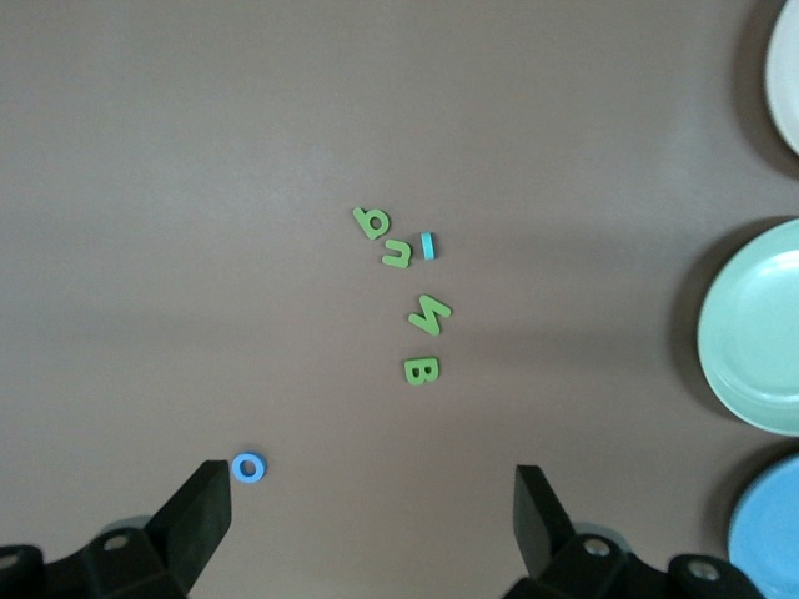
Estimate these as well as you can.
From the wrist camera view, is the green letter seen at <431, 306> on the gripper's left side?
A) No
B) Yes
A)
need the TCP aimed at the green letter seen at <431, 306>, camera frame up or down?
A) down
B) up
B)
